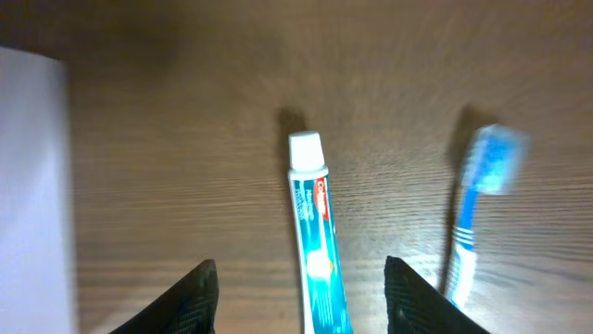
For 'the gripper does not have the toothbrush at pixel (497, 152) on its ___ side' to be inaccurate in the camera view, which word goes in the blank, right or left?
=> right
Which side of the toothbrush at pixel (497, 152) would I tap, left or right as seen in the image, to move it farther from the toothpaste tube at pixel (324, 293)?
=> left
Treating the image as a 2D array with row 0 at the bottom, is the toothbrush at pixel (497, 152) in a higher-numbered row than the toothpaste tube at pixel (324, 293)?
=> yes
